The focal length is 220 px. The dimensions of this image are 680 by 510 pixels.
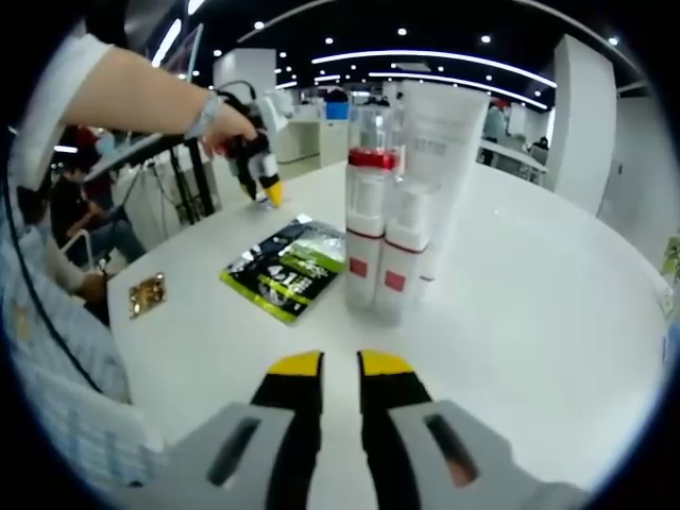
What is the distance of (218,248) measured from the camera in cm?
28.6

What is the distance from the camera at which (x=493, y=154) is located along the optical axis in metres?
2.08

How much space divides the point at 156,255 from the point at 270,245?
209mm

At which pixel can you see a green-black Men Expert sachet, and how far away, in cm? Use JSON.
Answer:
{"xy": [289, 268], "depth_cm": 24.7}

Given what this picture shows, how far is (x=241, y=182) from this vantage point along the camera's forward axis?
1.161 ft

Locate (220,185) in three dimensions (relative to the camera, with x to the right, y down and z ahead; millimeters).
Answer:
(-1048, -590, 1678)

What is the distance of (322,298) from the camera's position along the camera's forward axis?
21.8 centimetres

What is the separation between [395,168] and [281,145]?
3412mm

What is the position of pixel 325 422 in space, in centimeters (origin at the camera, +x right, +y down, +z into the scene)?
(-1.1, 11.8, 12.2)

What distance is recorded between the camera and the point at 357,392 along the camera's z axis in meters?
0.14

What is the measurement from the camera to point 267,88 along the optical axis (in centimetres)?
301.1

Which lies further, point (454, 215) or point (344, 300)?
point (344, 300)

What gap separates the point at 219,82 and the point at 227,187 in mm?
2894

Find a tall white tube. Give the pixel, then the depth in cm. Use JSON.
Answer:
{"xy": [446, 149], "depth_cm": 12.3}

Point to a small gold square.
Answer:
(147,294)

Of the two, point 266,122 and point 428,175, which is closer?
point 428,175

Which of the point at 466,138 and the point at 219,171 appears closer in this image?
the point at 466,138

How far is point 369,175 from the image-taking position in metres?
0.14

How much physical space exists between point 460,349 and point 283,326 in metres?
0.16

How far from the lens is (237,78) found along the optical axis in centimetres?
261.9
